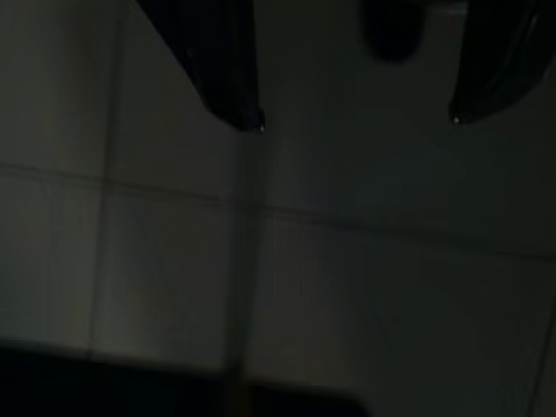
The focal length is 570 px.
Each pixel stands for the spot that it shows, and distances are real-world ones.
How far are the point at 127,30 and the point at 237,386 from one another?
466mm

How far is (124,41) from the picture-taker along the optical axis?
0.687 metres

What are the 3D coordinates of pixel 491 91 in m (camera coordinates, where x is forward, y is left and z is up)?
(0.092, -0.036, 0.020)

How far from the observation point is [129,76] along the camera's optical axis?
2.284 feet

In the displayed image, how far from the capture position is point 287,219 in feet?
2.351

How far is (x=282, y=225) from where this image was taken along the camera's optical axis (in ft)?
2.360

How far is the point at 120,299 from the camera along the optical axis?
0.761 m

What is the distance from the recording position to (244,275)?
0.739 m

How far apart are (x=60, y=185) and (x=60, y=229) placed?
0.058 meters

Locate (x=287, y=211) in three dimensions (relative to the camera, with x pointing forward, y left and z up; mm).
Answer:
(714, -13, -3)

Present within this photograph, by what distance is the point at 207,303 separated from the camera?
75.3 centimetres

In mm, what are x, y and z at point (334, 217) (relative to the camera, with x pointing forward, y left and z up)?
(712, -72, -11)

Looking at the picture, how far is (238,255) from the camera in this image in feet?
2.406

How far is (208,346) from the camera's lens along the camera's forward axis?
2.514 feet
